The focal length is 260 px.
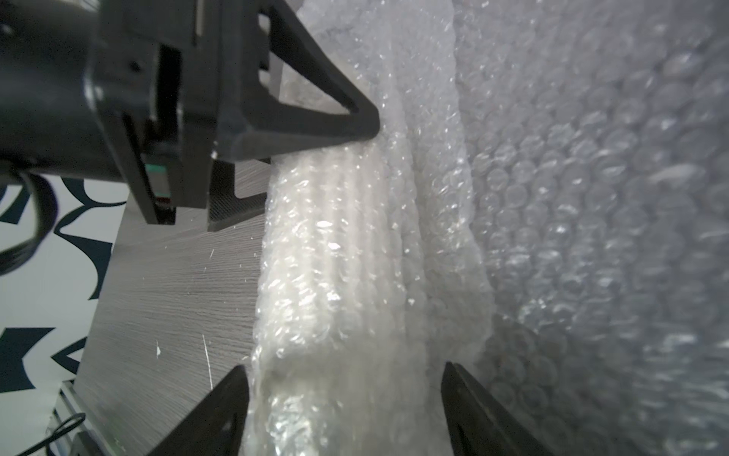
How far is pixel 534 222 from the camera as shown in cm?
10.6

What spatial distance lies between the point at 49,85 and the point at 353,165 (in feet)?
0.32

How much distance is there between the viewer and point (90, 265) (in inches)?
20.09

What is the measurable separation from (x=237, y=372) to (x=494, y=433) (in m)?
0.08

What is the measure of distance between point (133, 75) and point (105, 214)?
647mm

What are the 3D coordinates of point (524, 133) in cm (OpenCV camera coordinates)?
(7.8, -4.0, 11.5)

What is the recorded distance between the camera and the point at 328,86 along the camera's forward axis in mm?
112

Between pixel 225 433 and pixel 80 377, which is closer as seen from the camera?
pixel 225 433

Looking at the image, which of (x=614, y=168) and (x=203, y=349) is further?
(x=203, y=349)

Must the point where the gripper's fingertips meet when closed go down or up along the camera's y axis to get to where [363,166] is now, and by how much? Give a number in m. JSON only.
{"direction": "up", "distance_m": 0.078}

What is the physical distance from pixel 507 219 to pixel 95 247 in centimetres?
71.5

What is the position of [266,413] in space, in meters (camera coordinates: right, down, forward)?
(-0.028, 0.056, 0.084)

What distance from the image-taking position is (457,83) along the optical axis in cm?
13.9

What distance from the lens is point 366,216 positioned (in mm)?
109

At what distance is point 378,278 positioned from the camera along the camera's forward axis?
103mm

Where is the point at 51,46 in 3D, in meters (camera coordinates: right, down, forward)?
(-0.086, -0.049, 0.073)

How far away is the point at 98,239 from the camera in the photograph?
519 mm

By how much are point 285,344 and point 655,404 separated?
118 mm

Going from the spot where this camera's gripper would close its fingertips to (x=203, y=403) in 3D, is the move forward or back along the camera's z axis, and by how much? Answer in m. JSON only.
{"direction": "back", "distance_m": 0.020}

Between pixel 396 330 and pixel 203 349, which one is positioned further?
pixel 203 349

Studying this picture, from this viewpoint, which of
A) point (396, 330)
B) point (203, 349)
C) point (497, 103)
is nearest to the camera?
point (396, 330)

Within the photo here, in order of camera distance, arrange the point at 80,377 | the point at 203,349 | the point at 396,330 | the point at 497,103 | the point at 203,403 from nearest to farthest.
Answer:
the point at 203,403
the point at 396,330
the point at 497,103
the point at 203,349
the point at 80,377

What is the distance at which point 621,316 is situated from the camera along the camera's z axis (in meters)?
0.09

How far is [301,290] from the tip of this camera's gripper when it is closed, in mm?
35

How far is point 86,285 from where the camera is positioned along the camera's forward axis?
50.8 centimetres

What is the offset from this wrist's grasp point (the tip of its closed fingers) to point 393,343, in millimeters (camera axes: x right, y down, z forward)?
(15, -10, 3)
